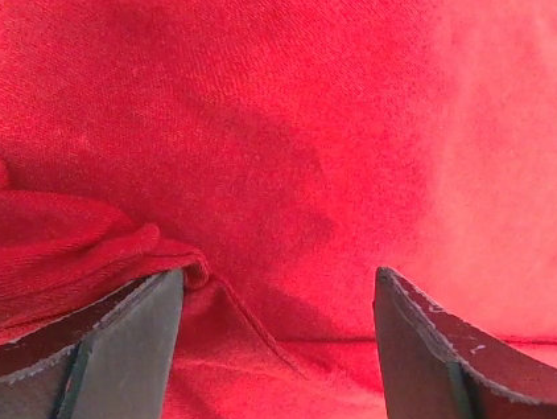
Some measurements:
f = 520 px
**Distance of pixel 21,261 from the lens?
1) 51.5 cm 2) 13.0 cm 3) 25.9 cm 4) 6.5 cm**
2) 13.0 cm

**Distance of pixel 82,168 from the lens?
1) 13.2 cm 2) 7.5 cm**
1) 13.2 cm

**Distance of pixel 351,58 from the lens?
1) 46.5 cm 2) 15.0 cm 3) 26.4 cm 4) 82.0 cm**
2) 15.0 cm

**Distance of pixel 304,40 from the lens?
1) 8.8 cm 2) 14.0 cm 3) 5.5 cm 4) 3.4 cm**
2) 14.0 cm

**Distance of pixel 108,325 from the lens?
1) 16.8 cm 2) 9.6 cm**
2) 9.6 cm

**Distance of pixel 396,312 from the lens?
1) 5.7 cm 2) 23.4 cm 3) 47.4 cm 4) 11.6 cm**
4) 11.6 cm

